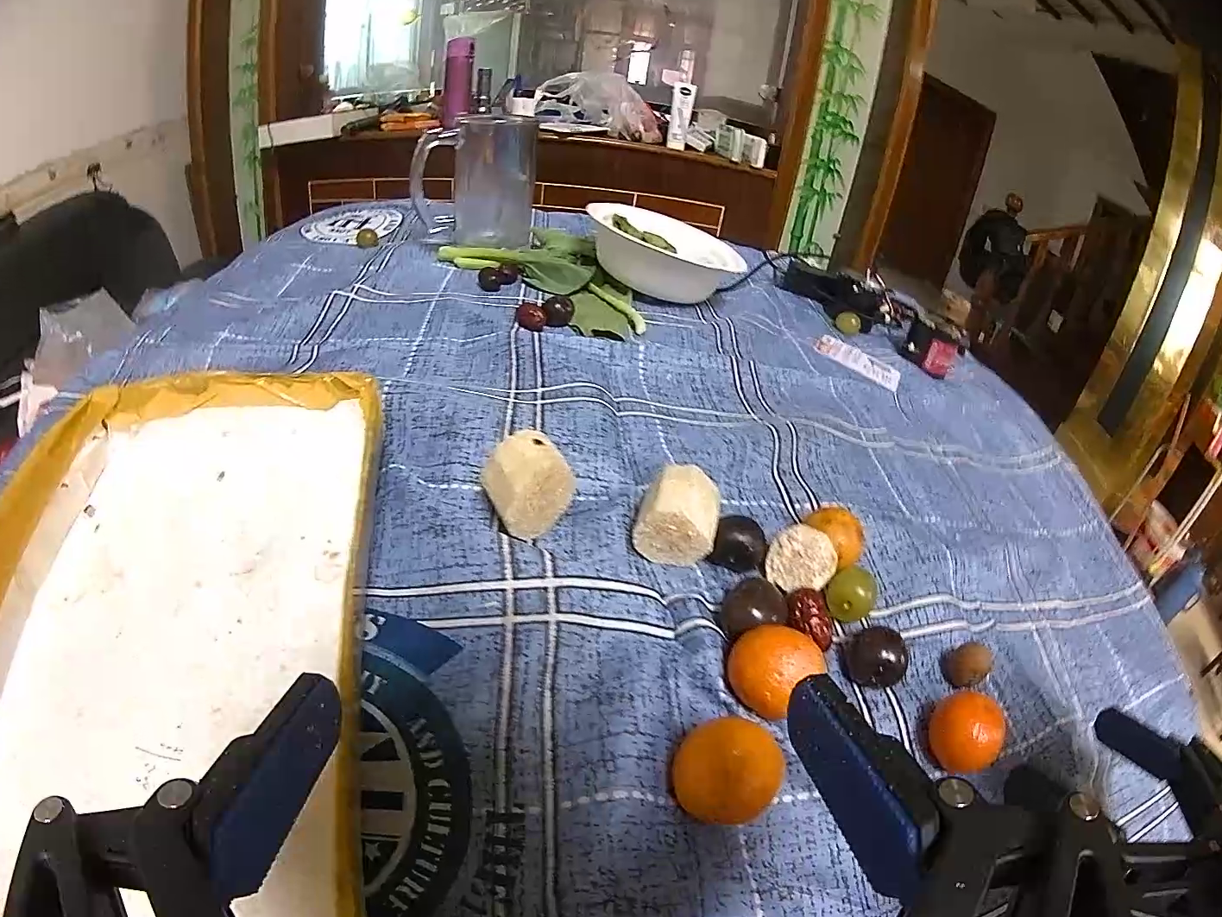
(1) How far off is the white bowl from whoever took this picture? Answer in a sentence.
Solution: Relative to the camera, the white bowl sits at a depth of 39.6 centimeters.
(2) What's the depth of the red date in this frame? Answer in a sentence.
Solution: The red date lies at roughly 19.6 centimeters from the camera.
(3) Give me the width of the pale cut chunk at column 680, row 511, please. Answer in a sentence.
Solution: To fit around the pale cut chunk at column 680, row 511, the fingers should spread 3.4 centimeters.
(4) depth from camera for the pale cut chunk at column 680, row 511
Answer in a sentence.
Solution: The distance from the camera to the pale cut chunk at column 680, row 511 comes out to 21.2 centimeters.
